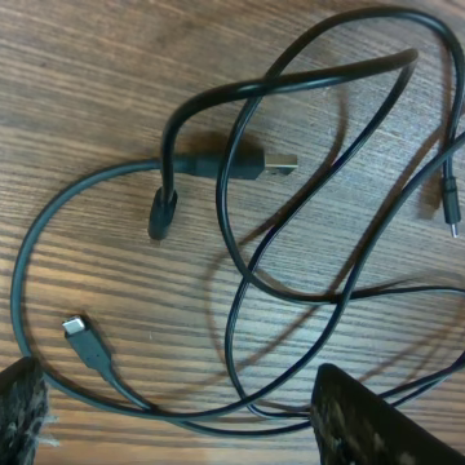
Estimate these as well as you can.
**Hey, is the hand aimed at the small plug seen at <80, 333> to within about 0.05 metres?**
no

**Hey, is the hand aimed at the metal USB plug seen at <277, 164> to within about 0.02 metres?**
no

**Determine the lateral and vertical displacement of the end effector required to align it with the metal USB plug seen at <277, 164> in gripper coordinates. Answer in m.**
right by 0.037 metres, then up by 0.024 metres

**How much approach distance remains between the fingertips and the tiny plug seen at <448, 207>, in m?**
approx. 0.106 metres

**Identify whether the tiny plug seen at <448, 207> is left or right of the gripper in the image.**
right

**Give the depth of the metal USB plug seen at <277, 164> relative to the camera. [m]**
approx. 0.165 metres

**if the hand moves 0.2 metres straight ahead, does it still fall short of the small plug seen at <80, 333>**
no

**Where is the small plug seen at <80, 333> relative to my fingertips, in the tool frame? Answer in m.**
left by 0.043 metres, then down by 0.045 metres, then forward by 0.071 metres

